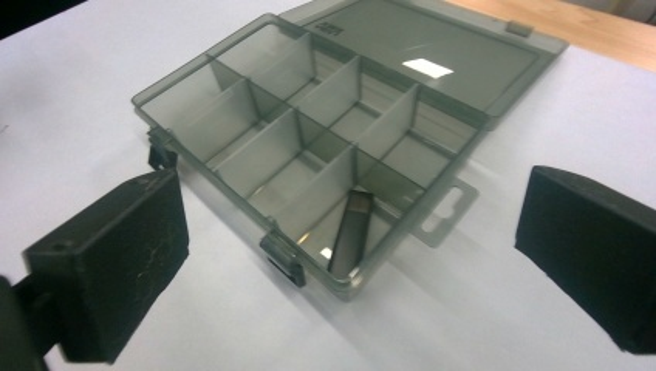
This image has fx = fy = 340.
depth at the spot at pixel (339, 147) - 7.9 in
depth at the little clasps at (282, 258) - 6.5 in
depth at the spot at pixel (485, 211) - 7.9 in
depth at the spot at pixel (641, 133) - 8.7 in
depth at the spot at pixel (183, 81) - 9.6 in
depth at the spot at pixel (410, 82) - 8.4 in
